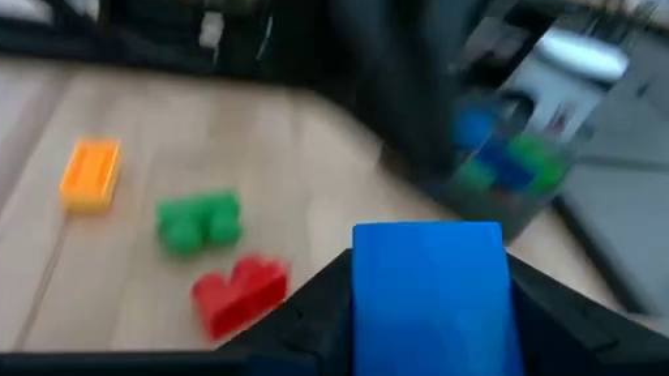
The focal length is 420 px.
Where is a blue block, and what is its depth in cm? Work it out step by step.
Pixel: (438, 374)
Edge pixels: (354, 323), (515, 323)
Apparent size = 515 - 354 = 161 px
Actual size ≈ 3.1 cm
Depth = focal length * actual size / apparent size = 420 * 3.1 / 161 = 8.1 cm
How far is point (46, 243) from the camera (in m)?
0.31
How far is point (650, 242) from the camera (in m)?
2.12
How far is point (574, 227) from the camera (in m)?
0.48
